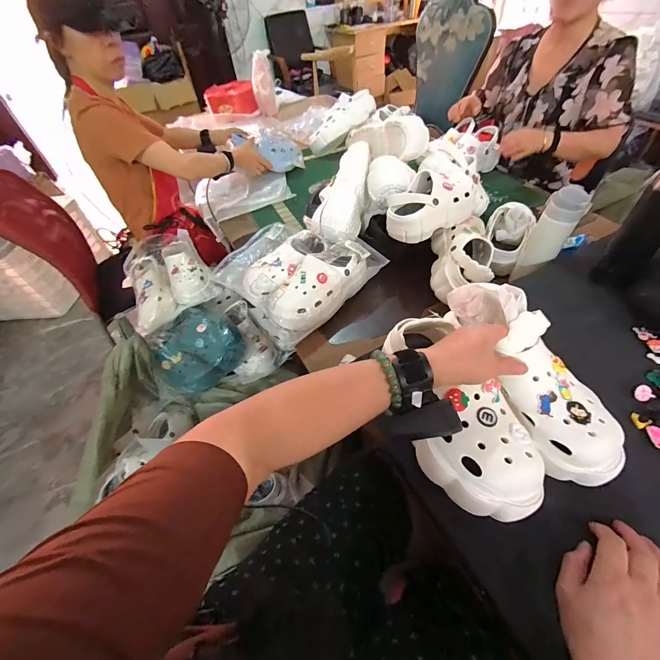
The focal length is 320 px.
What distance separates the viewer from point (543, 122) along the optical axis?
3.526ft

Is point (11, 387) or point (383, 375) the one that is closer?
point (383, 375)

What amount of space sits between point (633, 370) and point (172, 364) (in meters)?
0.96

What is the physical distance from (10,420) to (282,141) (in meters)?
1.67

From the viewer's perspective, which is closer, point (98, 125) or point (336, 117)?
point (98, 125)

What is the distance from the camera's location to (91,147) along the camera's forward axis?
856mm

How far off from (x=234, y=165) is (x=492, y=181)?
888mm

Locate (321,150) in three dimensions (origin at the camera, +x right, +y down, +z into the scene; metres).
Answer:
(-0.037, -0.729, 1.291)

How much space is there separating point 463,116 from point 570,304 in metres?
0.87

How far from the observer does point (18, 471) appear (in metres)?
1.18

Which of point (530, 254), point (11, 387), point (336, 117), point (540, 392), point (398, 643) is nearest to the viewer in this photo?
point (540, 392)

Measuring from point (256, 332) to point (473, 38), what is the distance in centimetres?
172.1

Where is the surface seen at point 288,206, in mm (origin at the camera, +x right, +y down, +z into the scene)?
(-141, -420, 1078)

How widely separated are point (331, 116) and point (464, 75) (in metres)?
0.87

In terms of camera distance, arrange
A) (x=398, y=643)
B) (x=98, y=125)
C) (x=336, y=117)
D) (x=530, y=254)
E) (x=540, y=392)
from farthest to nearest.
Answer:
(x=336, y=117)
(x=98, y=125)
(x=530, y=254)
(x=398, y=643)
(x=540, y=392)

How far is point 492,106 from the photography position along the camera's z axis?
1.21 metres

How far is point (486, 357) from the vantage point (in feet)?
1.12

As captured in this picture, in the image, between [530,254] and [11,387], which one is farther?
[11,387]

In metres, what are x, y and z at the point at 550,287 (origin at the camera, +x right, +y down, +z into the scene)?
(0.426, -0.083, 0.611)

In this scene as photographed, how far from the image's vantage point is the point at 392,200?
2.366ft

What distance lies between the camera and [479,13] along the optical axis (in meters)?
1.44

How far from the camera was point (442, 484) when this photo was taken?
0.36m

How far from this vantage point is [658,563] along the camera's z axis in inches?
11.90
